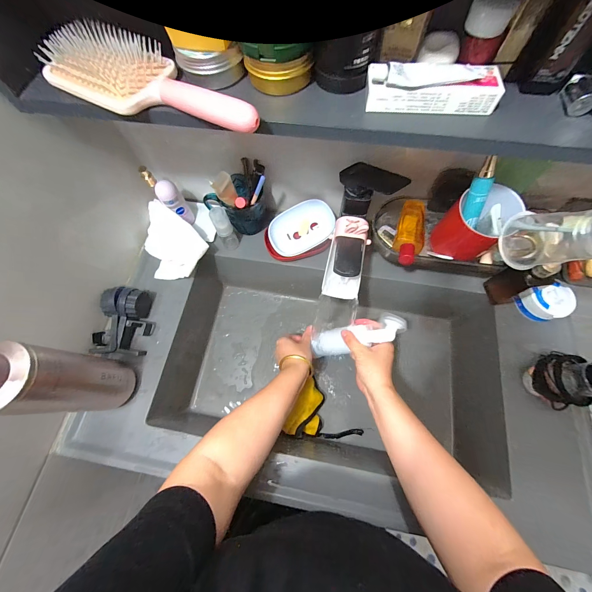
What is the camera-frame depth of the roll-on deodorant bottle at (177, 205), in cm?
50.8
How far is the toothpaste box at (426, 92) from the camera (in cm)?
24.1
